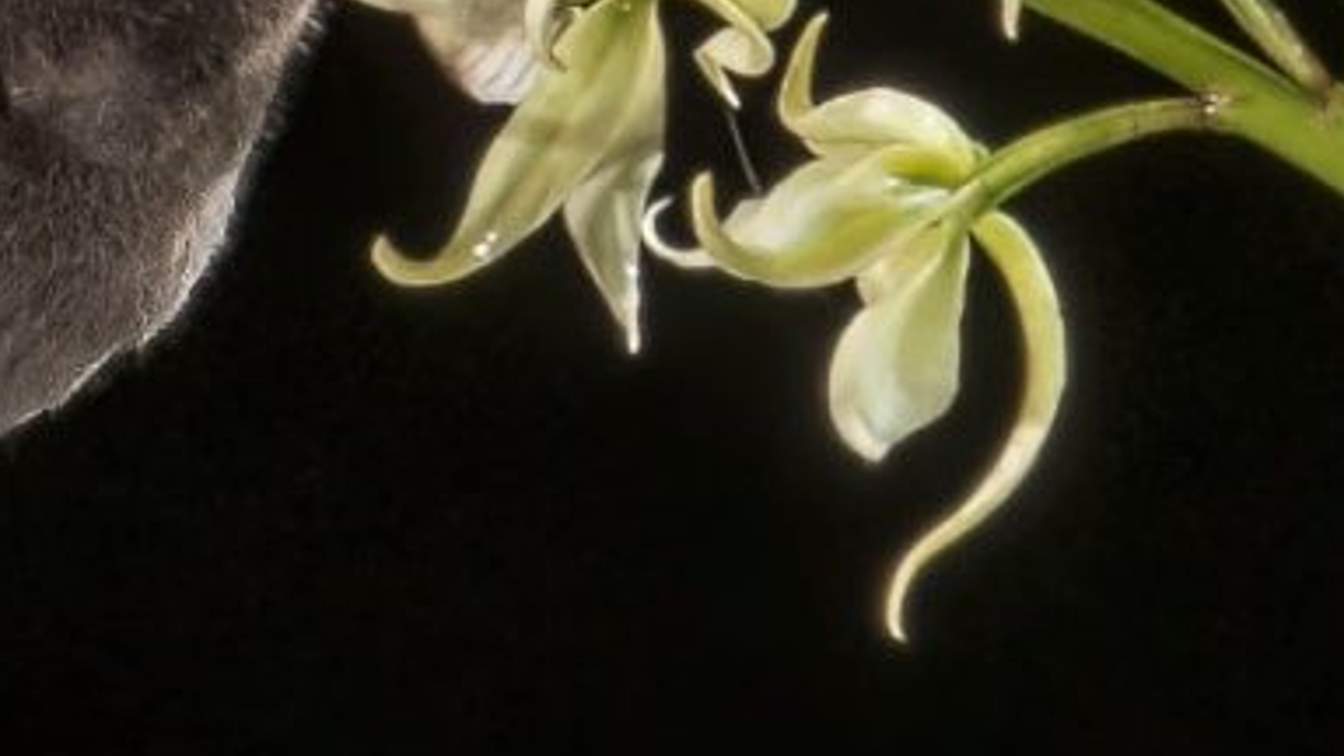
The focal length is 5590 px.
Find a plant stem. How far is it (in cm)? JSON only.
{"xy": [1135, 29], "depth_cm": 26.4}
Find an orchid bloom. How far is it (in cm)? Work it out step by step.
Location: (901, 281)
Edge pixels: (799, 36), (995, 509)
Apparent size = sqrt((995 - 799)**2 + (509 - 36)**2) = 512 px
Real size ~ 2.4 cm
Depth = focal length * real size / apparent size = 5590 * 2.4 / 512 = 26.2 cm
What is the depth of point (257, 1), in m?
0.29
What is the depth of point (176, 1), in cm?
29.0
